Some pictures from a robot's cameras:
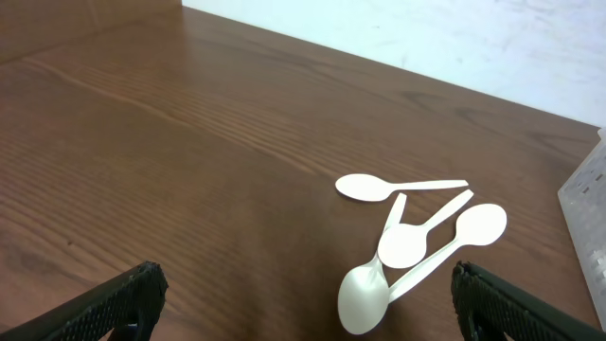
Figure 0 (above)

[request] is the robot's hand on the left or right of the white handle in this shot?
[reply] Left.
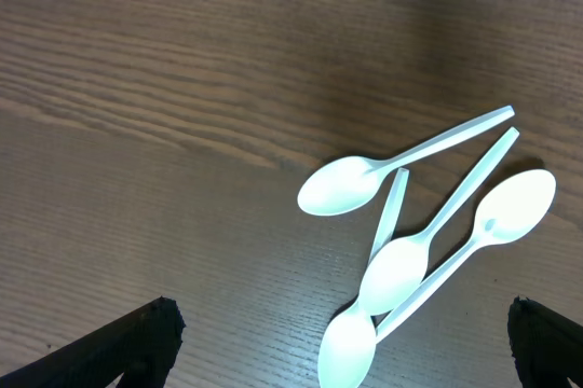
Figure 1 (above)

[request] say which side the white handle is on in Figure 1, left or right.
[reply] Right.
